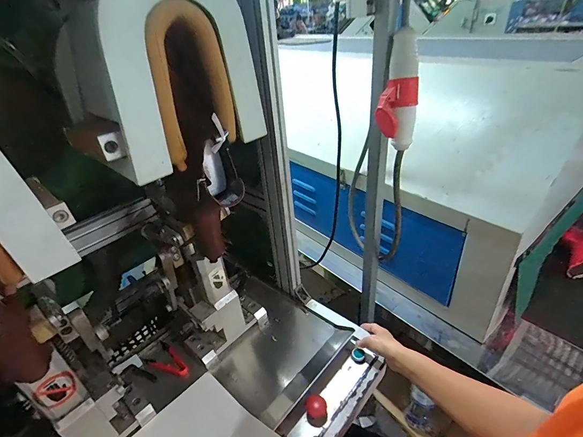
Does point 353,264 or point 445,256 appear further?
point 353,264

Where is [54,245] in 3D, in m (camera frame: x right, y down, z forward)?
(-0.242, 0.027, 0.330)

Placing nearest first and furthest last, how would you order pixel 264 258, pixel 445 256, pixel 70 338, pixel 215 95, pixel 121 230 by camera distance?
pixel 215 95
pixel 70 338
pixel 121 230
pixel 445 256
pixel 264 258

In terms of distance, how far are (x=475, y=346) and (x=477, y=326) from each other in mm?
52

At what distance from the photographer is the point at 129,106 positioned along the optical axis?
33.7cm

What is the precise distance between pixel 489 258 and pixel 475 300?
0.452 feet

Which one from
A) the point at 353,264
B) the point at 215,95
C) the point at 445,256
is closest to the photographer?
the point at 215,95

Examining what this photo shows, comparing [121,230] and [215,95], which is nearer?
[215,95]

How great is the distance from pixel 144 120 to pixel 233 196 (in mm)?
146

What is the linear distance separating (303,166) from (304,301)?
1.480 feet

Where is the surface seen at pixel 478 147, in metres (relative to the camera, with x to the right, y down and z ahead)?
(0.402, -0.153, 0.694)

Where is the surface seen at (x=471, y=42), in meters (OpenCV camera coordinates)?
(0.643, -0.631, 1.155)

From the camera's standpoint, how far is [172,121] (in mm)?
380

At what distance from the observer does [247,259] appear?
99.5cm

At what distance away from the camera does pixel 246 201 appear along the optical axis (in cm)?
75.1

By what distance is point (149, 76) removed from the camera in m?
0.342

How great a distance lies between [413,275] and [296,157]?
507 millimetres

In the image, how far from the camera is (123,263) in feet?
2.925

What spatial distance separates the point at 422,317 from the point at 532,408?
1.566ft

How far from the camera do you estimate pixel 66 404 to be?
492mm

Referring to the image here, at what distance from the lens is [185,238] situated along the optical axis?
1.804 feet

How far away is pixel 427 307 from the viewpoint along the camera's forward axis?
2.962 feet

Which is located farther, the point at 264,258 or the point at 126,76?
the point at 264,258
